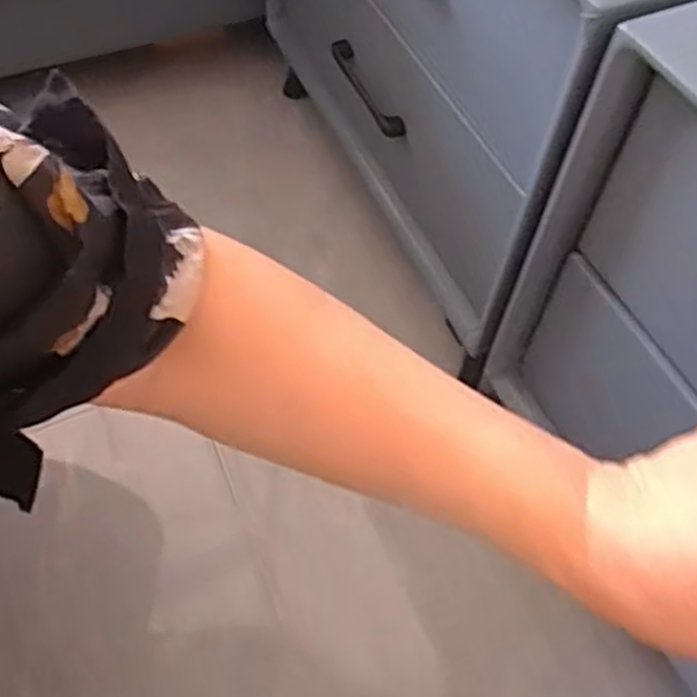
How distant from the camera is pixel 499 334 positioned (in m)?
0.606

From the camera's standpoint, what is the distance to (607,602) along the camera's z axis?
1.109 feet

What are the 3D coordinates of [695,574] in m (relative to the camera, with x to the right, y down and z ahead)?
(0.130, 0.078, 0.317)

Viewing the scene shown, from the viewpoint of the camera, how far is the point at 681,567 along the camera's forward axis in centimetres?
31.9

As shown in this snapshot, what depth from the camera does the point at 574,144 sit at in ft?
1.418

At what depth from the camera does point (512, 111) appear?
0.683m

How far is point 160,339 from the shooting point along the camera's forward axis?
32.5cm

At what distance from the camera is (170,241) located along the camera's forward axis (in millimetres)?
322

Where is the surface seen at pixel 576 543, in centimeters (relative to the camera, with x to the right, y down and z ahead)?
(9.2, 7.1, 33.6)

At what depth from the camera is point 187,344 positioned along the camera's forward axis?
335 millimetres

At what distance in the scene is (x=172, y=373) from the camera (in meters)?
0.347

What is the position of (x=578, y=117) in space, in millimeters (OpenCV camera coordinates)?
(131, -131, 418)
